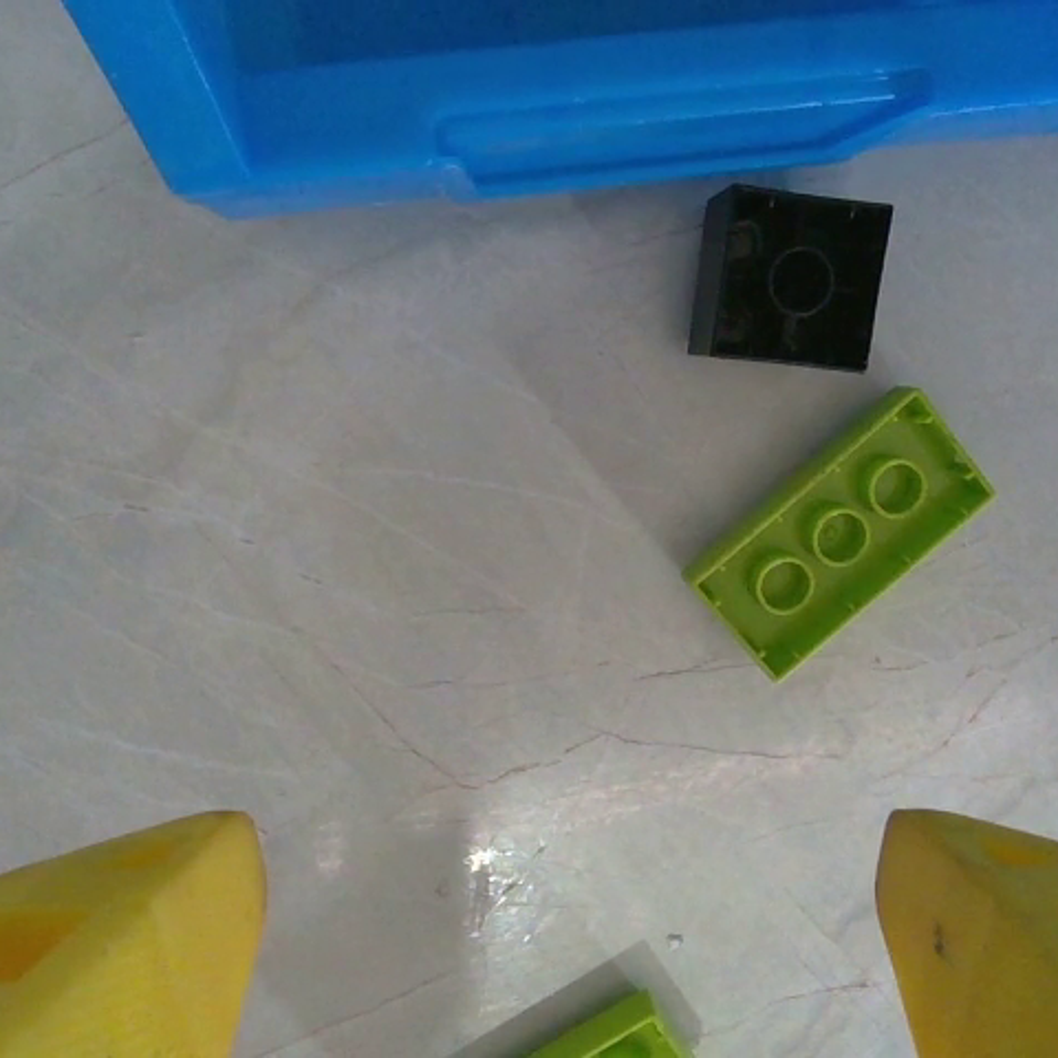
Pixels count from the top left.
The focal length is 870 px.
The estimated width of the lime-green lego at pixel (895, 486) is 3 cm.
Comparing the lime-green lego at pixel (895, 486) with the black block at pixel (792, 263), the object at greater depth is the lime-green lego.
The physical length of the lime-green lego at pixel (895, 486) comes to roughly 6 cm.
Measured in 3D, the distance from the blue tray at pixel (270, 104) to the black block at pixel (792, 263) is 10 cm.
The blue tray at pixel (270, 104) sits 12 cm from the camera.
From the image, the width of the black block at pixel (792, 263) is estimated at 3 cm.
